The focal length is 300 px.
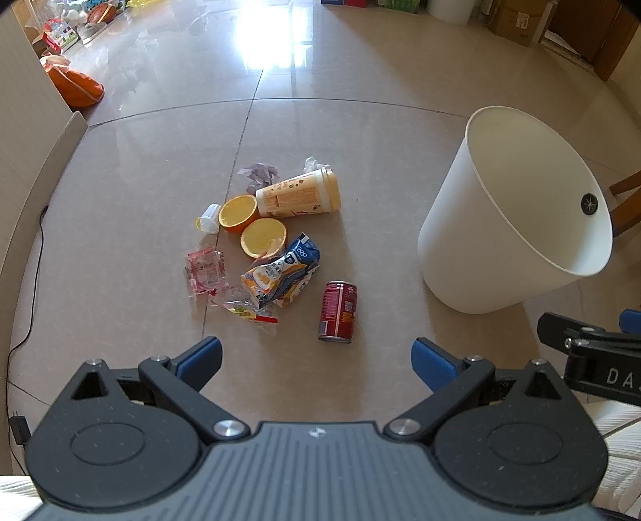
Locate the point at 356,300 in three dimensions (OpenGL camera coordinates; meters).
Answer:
(0.062, -0.050, -0.483)

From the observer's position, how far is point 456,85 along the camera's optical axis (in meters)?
0.722

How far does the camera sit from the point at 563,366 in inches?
16.98

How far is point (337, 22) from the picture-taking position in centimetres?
85.3

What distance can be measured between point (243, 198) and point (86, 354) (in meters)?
0.436

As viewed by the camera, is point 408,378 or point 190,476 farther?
point 408,378

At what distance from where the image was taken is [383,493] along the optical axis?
42 millimetres

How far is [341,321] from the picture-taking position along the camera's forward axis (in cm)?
42.4

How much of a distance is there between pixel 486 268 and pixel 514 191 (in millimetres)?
211

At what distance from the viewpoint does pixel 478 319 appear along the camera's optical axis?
18.68 inches

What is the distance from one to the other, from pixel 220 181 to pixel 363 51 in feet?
2.153

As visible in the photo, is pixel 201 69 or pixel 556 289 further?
pixel 201 69

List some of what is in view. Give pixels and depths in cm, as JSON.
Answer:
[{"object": "red aluminium drink can", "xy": [337, 311], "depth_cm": 42.6}, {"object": "glossy beige tile floor", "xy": [120, 241], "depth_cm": 51.1}, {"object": "small white ribbed cap", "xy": [209, 219], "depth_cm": 49.0}, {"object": "tipped yellow lidded drink cup", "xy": [301, 194], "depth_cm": 47.8}]

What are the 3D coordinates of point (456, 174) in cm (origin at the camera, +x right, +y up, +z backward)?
(15.8, 10.9, -30.2)

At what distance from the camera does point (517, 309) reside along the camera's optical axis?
0.481 metres

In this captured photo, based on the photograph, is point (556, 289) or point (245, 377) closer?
point (245, 377)

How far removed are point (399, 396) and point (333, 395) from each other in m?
0.106

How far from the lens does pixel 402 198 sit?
0.557 m
